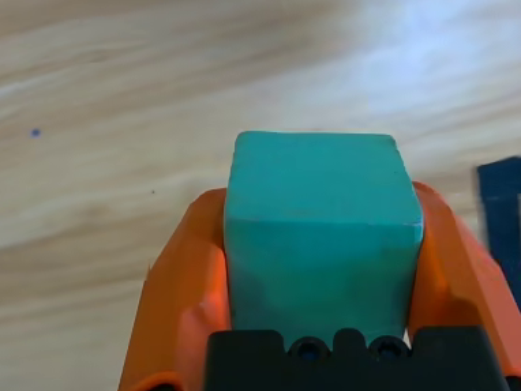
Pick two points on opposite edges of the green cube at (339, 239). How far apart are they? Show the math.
Real size: about 4.0 cm
Edges: (225, 239), (422, 239)
Apparent size = 422 - 225 = 197 px
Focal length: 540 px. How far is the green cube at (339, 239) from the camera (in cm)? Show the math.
Depth = focal length * real size / apparent size = 540 * 4.0 / 197 = 11.0 cm
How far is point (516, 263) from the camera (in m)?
0.268
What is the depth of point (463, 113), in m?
0.229
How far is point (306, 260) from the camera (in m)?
0.113
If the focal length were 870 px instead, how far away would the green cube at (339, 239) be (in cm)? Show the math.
Depth = focal length * real size / apparent size = 870 * 4.0 / 197 = 17.7 cm
